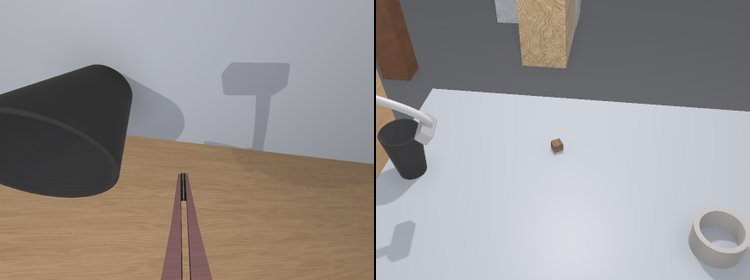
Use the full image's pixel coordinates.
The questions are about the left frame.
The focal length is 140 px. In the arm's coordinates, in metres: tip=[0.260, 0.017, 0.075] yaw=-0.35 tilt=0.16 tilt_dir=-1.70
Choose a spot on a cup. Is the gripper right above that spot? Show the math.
Cup: pixel (57, 148)
Spot straight below the gripper: (179, 123)
Offset right in the image ≈ -0.108 m
Offset up in the image ≈ 0.032 m (measured parallel to the ground, though from here the point appears below the landing spot)
Image right, in the arm's axes = (cos(yaw), sin(yaw)) = (cos(-0.35), sin(-0.35)) = (0.939, -0.343)
Image up, in the arm's axes = (-sin(yaw), cos(yaw)) = (0.343, 0.939)
Move = offset right × image right + offset up × image up = -0.108 × (0.939, -0.343) + 0.032 × (0.343, 0.939) = (-0.090, 0.067) m
Goal = tip + move = (0.260, 0.017) + (-0.090, 0.067) = (0.170, 0.084) m
Distance to move = √((-0.090)² + 0.067²) = 0.112 m
Lined up (within 0.02 m)? 0.112 ≥ 0.02, so no
